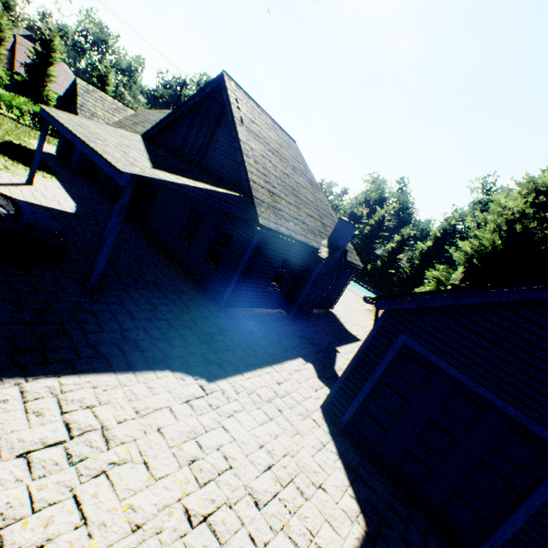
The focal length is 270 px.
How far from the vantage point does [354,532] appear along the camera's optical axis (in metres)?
4.76

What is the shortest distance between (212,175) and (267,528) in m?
10.5

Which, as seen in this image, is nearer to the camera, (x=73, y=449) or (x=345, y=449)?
(x=73, y=449)

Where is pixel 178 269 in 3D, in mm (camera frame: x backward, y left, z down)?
(-11578, 4034, -199)

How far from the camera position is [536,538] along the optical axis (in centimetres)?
499

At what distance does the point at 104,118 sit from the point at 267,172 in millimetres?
14053

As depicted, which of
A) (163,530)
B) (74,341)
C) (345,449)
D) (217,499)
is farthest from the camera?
(345,449)

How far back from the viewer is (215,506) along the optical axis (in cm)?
404

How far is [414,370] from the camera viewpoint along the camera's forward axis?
6.44 metres

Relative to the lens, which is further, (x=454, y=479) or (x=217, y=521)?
(x=454, y=479)

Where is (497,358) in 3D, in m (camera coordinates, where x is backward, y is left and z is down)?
(-5.57, -4.55, 1.71)

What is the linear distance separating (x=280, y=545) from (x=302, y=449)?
1.98 metres

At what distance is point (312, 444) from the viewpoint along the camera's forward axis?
20.2 feet

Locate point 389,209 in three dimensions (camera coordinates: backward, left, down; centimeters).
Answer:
(-5034, -2116, -1188)

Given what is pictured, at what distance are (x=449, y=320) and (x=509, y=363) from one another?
1.26 metres

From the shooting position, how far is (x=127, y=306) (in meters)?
7.43

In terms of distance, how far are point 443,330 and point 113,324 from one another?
25.0 feet

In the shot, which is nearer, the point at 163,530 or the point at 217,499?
the point at 163,530

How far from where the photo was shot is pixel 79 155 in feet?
57.7

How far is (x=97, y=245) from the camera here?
9859mm

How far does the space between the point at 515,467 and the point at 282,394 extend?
488 centimetres

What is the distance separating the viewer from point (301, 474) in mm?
5289

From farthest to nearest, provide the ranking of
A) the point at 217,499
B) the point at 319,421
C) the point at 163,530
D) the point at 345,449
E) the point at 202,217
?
the point at 202,217, the point at 319,421, the point at 345,449, the point at 217,499, the point at 163,530
